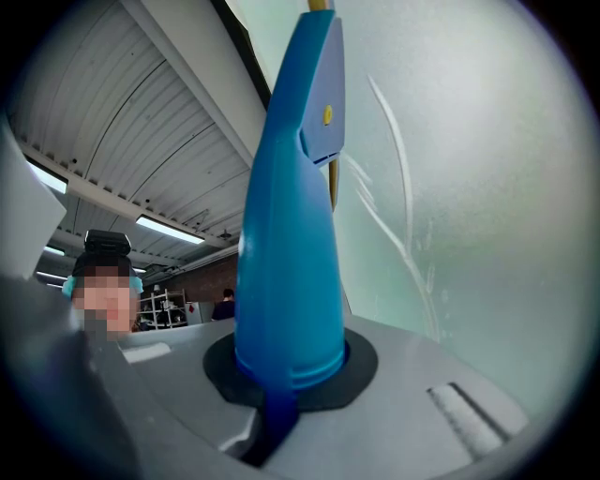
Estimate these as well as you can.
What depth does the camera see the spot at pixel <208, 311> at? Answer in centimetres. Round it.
around 273 centimetres
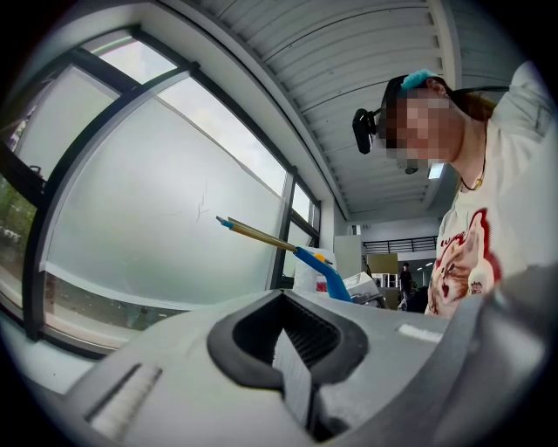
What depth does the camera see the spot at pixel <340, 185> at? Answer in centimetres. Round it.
around 232 centimetres
